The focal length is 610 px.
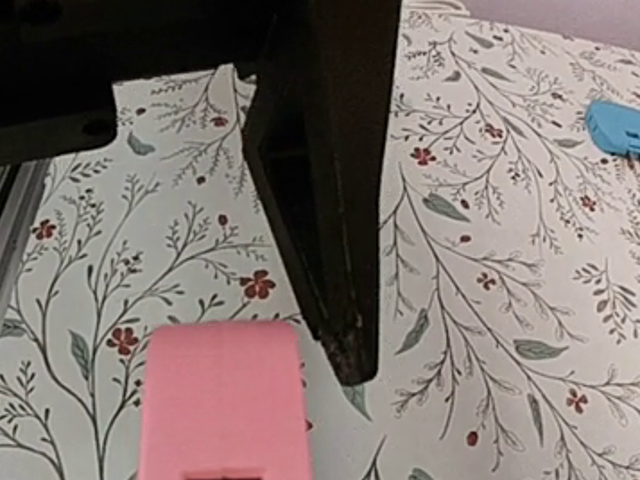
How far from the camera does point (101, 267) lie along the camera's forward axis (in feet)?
1.04

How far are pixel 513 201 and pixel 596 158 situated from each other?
0.11m

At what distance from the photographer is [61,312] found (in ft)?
0.96

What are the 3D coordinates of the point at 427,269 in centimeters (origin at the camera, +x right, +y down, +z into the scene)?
(6.2, 1.6, 34.9)

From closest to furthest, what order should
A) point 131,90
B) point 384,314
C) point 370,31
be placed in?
point 370,31 < point 384,314 < point 131,90

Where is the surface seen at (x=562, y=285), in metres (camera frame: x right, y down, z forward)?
(0.150, 0.026, 0.357)

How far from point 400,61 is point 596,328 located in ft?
0.91

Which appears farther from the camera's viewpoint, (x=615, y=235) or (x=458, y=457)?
(x=615, y=235)

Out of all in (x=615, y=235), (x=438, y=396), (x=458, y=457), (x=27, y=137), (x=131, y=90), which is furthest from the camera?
(x=131, y=90)

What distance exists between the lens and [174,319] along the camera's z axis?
11.85 inches

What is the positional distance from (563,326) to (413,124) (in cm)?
18.5

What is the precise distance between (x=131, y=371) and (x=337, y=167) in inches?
8.21

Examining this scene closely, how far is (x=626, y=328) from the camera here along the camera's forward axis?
0.34m

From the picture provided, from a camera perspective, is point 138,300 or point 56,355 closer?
point 56,355

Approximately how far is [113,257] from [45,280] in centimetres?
4.0

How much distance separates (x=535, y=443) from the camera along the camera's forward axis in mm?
282

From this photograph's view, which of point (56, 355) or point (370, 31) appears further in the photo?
point (56, 355)

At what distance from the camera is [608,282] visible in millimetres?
366

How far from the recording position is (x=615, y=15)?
647 mm

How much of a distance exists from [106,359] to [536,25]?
0.61m

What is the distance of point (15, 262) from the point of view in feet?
1.01

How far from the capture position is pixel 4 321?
28.3 cm

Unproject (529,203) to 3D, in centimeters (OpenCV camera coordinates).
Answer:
(14.4, -2.6, 40.4)
